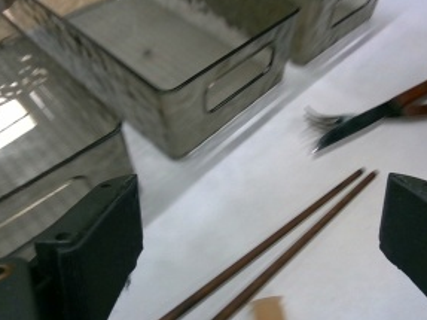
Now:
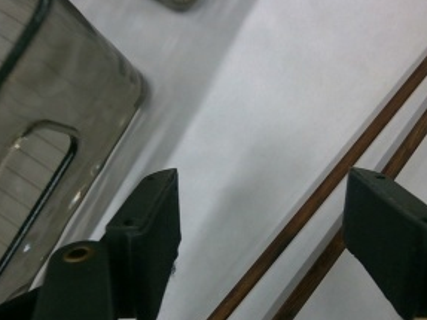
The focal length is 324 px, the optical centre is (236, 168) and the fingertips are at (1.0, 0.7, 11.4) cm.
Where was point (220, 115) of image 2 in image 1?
[176, 218]
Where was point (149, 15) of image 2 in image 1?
[155, 158]
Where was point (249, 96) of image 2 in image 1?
[196, 211]
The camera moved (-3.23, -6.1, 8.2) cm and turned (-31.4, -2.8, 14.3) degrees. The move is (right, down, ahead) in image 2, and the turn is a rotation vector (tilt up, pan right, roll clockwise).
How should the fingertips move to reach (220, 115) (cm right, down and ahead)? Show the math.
Same point in image 1: (176, 218)
Lens distortion: small
Without the rotation = (176, 218) rotated by (31.4, 2.8, -14.3) degrees = (181, 48)
Disparity in y = 48 − 115 = -67 px
Pixels from centre = 48 − 168 = -120 px
Depth = (focal length × move down − pixels from centre × move ahead) / disparity = (324 × (-6.1) − (-120) × 8.2) / (-67) = (-1976.4 − (-984)) / (-67) = -992.4 / (-67) = 14.8 cm
Right of the camera = (x − centre x) × depth / focal length = (220 − 236) × 14.8 / 324 = -0.7 cm
Down from the camera = (y − centre y) × depth / focal length = (115 − 168) × 14.8 / 324 = -2.4 cm
From the fingertips = (right, down, depth) − fingertips = (-0.7, -2.4, 14.8) − (1.0, 0.7, 11.4) = (-1.7, -3.1, 3.4) cm
Is that point where the fingertips would close? no
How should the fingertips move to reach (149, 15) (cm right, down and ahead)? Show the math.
Same point in image 1: (155, 158)
Lens distortion: small
Without the rotation = (155, 158) rotated by (31.4, 2.8, -14.3) degrees = (135, -16)
Disparity in y = -16 − 15 = -31 px
Pixels from centre = -16 − 168 = -184 px
Depth = (focal length × move down − pixels from centre × move ahead) / disparity = (324 × (-6.1) − (-184) × 8.2) / (-31) = (-1976.4 − (-1508.8)) / (-31) = -467.6 / (-31) = 15.1 cm
Right of the camera = (x − centre x) × depth / focal length = (149 − 236) × 15.1 / 324 = -4.1 cm
Down from the camera = (y − centre y) × depth / focal length = (15 − 168) × 15.1 / 324 = -7.1 cm
From the fingertips = (right, down, depth) − fingertips = (-4.1, -7.1, 15.1) − (1.0, 0.7, 11.4) = (-5.1, -7.8, 3.7) cm
Is that point where the fingertips would close? no
